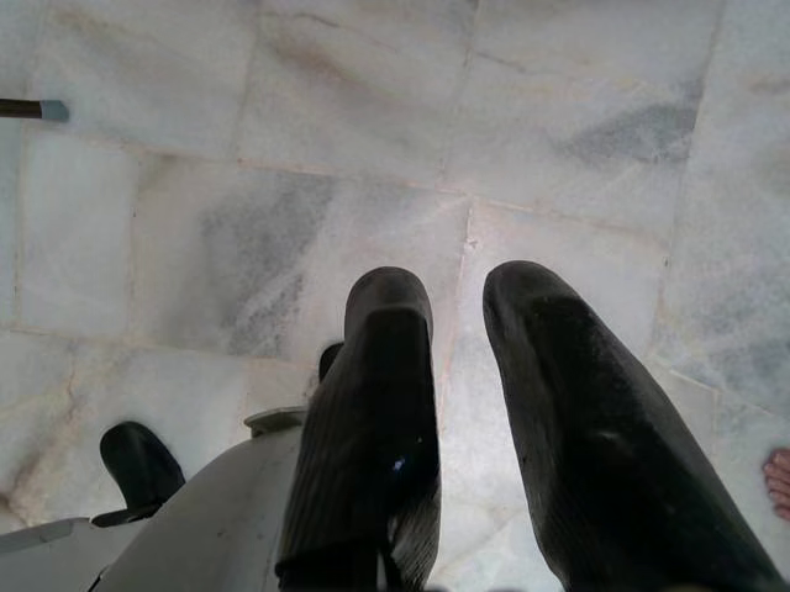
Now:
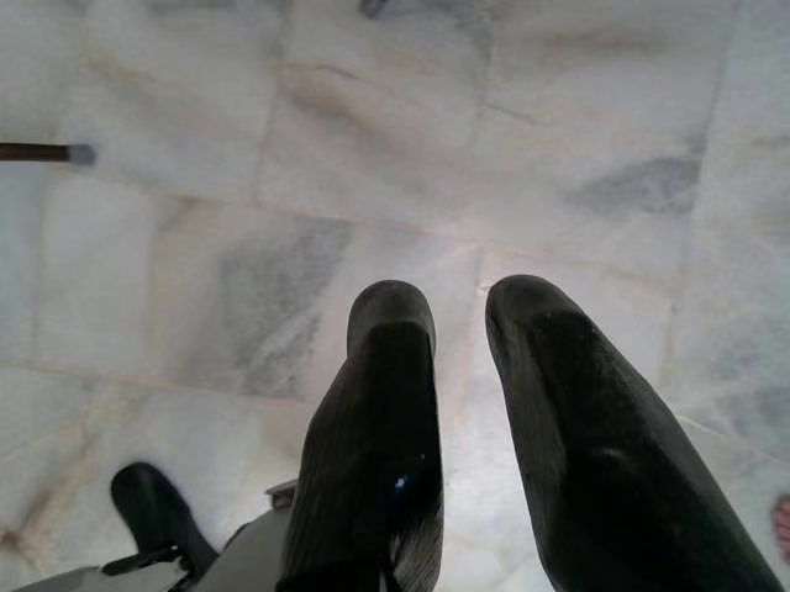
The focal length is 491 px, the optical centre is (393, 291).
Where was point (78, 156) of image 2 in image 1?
[51, 112]
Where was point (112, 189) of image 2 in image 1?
[89, 147]
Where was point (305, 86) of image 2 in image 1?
[284, 36]
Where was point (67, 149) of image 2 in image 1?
[40, 105]
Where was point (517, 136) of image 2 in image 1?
[506, 85]
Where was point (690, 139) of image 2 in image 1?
[687, 86]
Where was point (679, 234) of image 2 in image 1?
[673, 186]
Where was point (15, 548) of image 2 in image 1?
[7, 508]
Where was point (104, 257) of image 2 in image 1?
[83, 217]
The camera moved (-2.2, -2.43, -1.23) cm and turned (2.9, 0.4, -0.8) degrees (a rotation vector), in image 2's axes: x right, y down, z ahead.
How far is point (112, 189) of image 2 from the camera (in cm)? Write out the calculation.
In image 1: (89, 147)
Lens distortion: small
Corrected for the turn = (89, 147) rotated by (-2.9, -0.4, 0.8) degrees = (90, 169)
Disparity in x = 90 - 112 = -22 px
Pixels from centre = 90 - 393 = -303 px
Depth = (focal length * move right - pixels from centre * move ahead) / disparity = (491 * (-2.2) - (-303) * (-1.23)) / (-22) = (-1080.2 - 372.69) / (-22) = -1452.89 / (-22) = 66.0 cm
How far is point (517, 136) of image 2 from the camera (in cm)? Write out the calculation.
In image 1: (506, 85)
Lens distortion: small
Corrected for the turn = (506, 85) rotated by (-2.9, -0.4, 0.8) degrees = (503, 115)
Disparity in y = 115 - 136 = -21 px
Pixels from centre = 115 - 291 = -176 px
Depth = (focal length * move down - pixels from centre * move ahead) / disparity = (491 * (-2.43) - (-176) * (-1.23)) / (-21) = (-1193.13 - 216.48) / (-21) = -1409.61 / (-21) = 67.1 cm
